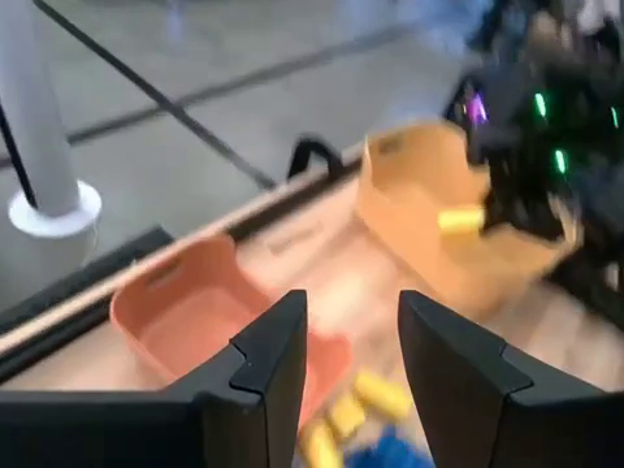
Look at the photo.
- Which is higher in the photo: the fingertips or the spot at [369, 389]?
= the fingertips
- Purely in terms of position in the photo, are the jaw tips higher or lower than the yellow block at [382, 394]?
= higher
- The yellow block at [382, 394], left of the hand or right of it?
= right
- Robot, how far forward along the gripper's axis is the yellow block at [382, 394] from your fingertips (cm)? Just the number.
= 25.3
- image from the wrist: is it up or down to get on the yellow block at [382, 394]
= down
